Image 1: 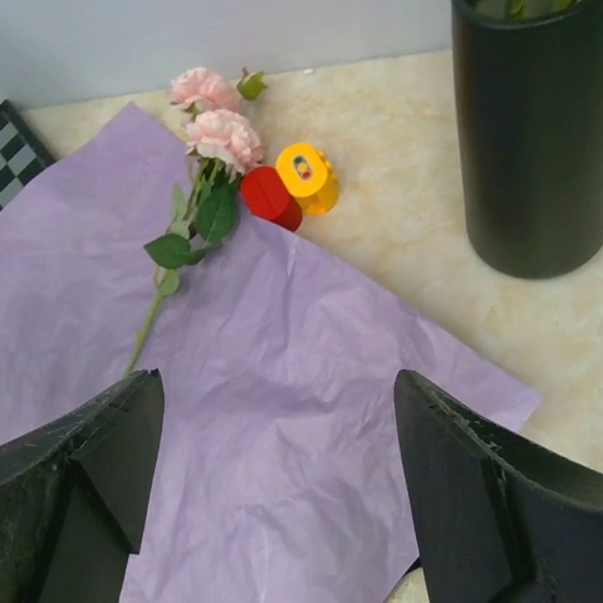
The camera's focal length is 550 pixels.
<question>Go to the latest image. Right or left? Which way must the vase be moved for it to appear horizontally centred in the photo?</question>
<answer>left</answer>
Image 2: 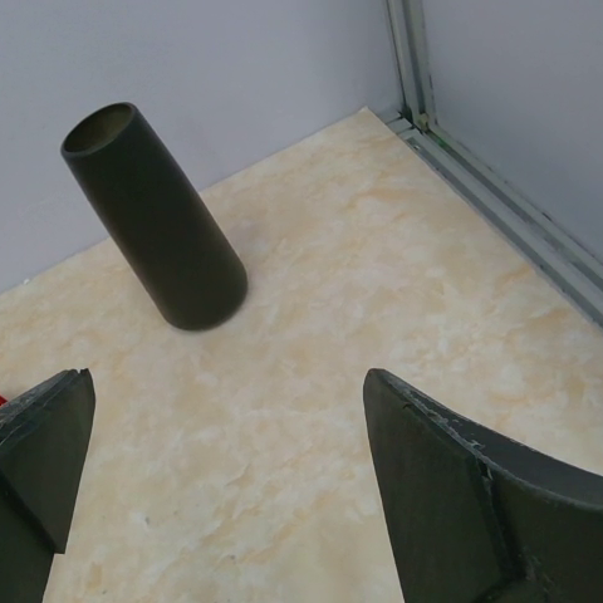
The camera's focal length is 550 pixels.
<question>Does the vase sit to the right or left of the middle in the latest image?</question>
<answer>left</answer>
